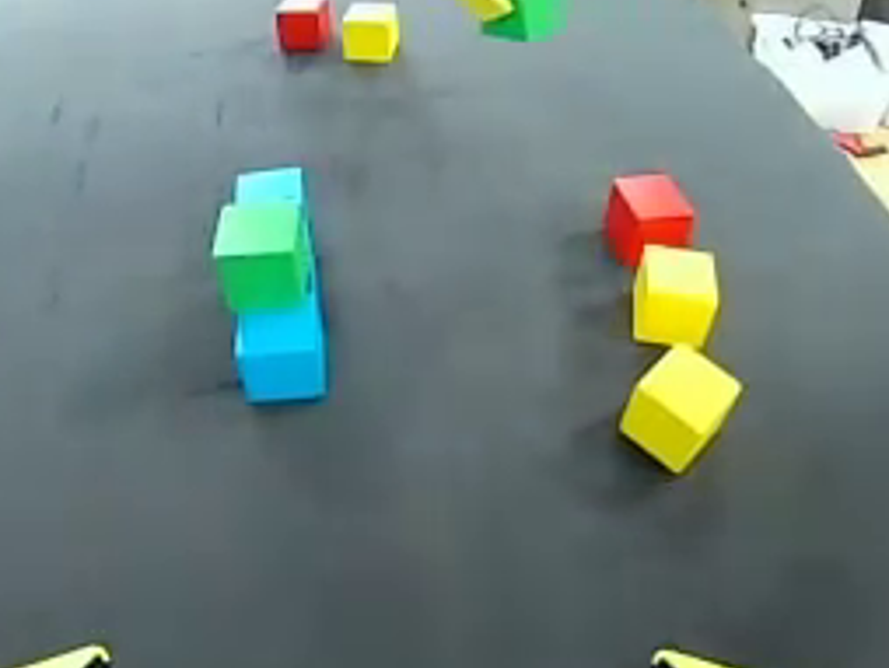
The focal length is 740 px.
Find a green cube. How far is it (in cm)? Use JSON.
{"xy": [260, 246], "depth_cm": 25.7}
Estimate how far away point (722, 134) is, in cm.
39.5
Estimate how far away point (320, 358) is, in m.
0.273
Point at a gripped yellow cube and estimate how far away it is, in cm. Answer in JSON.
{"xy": [369, 26], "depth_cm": 43.0}
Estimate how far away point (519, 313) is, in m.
0.313
